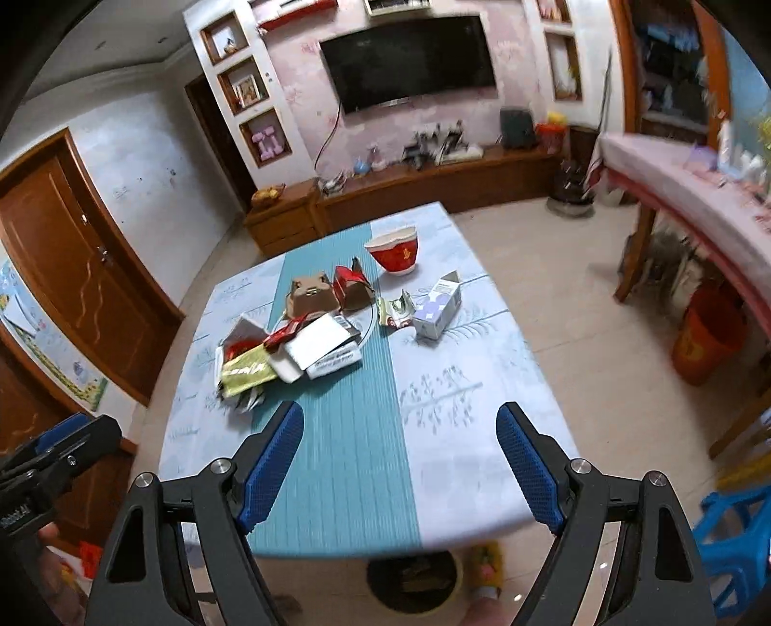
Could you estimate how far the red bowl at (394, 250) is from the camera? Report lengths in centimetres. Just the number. 50.6
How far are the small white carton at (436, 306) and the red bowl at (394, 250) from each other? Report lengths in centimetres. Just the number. 14.1
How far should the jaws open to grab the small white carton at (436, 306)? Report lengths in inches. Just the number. 2.0
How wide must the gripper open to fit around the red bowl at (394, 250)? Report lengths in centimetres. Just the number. 8.0
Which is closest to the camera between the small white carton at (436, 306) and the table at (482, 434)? table
